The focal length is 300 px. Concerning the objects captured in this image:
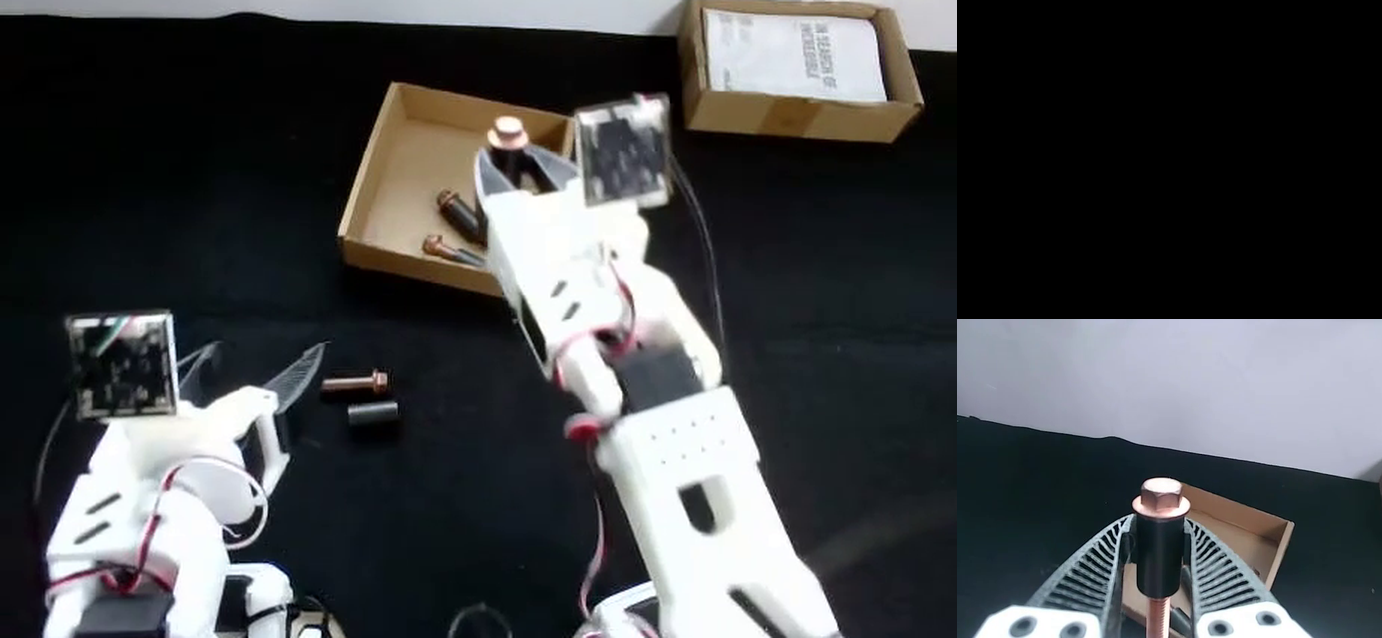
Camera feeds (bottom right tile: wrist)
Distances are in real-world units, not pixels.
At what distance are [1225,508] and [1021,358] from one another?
1.282 feet

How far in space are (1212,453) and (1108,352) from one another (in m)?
0.206

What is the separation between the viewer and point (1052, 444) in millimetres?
529

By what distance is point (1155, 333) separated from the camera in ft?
1.227

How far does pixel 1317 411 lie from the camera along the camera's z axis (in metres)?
0.365

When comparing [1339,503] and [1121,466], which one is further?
[1121,466]

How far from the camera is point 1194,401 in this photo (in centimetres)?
41.4

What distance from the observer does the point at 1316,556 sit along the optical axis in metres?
0.331

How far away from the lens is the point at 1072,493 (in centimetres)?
43.3

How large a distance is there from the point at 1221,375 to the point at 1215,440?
9.6 cm

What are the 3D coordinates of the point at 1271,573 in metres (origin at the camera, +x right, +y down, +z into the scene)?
(0.092, 0.086, 0.279)

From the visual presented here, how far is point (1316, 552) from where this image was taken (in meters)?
0.335

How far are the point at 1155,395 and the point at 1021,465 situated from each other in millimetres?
249

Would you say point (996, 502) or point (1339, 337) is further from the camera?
point (996, 502)

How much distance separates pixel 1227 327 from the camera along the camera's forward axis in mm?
342

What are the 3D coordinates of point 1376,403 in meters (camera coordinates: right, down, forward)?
(0.227, -0.083, 0.337)

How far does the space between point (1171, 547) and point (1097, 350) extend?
0.373 meters

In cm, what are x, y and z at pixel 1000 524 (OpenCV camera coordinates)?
(-22.4, 6.1, 40.5)

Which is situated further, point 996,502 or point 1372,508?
point 996,502

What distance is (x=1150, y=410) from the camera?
0.450 m

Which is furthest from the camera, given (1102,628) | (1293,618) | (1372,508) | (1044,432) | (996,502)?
(1044,432)

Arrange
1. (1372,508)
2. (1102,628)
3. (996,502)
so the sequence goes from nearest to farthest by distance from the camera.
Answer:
(1102,628) → (1372,508) → (996,502)

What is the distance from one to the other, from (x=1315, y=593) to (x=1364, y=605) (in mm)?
43
